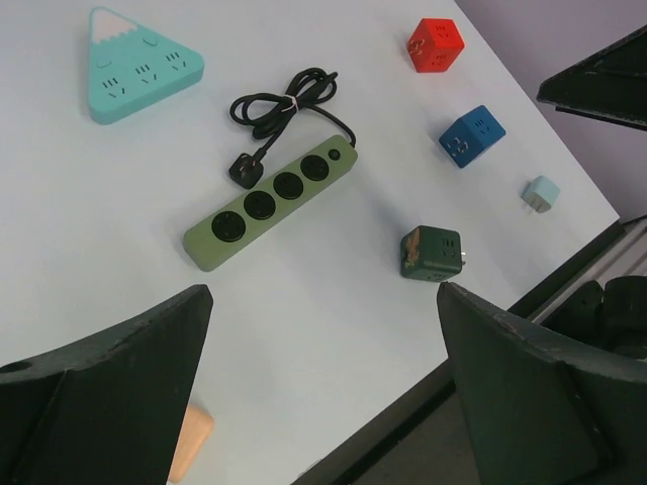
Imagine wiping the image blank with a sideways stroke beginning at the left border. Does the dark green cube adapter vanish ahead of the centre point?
no
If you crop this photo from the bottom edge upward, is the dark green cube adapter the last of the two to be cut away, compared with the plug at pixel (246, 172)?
no
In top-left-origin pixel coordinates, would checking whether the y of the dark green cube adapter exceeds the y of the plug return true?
yes
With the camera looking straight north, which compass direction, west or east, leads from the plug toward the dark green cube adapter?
east
